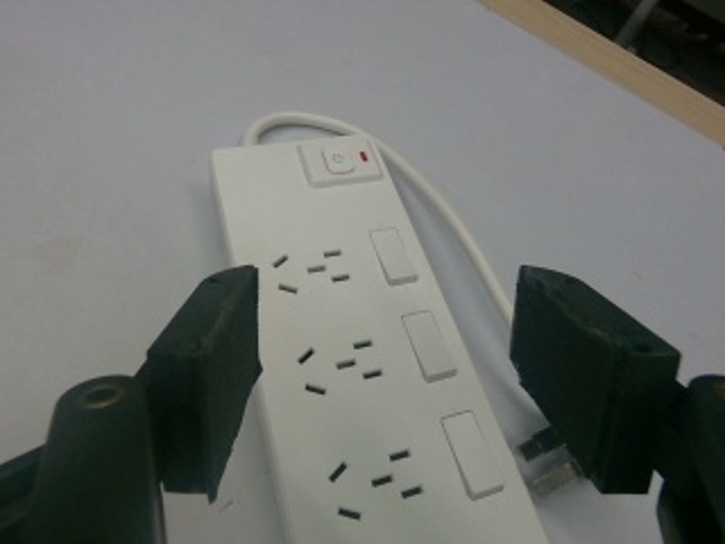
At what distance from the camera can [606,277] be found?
27.0 centimetres

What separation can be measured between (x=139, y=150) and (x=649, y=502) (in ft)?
0.95

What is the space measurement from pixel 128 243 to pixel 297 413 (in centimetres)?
11.9

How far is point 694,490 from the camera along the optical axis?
6.4 centimetres

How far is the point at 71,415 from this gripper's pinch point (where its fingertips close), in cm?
6.7

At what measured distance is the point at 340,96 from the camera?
30.7 cm

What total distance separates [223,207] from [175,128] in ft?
0.27

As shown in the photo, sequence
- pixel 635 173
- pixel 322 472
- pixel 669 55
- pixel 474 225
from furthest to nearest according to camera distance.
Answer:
1. pixel 669 55
2. pixel 635 173
3. pixel 474 225
4. pixel 322 472

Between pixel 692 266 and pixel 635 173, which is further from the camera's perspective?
pixel 635 173

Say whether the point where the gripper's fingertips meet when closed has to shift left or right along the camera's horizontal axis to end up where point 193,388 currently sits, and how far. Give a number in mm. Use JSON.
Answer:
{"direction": "left", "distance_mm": 28}

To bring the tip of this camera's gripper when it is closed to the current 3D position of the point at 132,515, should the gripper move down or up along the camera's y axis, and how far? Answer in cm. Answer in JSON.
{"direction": "down", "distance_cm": 1.8}

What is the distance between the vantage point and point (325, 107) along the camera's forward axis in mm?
300

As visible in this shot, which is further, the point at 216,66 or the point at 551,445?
the point at 216,66

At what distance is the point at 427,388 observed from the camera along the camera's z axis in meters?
0.19

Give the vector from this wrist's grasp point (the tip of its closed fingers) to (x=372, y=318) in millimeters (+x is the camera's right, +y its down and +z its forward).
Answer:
(0, 12, 88)

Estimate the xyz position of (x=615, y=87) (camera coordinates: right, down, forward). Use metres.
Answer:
(0.184, -0.135, 0.366)

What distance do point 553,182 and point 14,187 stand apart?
0.29 meters

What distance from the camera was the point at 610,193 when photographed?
0.30 meters

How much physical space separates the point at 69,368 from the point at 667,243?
0.32m

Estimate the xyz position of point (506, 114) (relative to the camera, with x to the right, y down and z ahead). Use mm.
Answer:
(94, -103, 327)

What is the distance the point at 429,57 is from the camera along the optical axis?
34.5 cm

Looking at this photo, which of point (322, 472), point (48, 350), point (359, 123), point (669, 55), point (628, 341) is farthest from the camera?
point (669, 55)

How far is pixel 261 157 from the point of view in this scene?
23.7 cm

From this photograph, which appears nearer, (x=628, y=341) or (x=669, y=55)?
(x=628, y=341)

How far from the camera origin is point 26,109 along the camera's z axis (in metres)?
0.26

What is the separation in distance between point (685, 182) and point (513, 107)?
0.12 m

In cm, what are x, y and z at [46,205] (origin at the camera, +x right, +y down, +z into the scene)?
(-15.2, -3.2, 22.8)
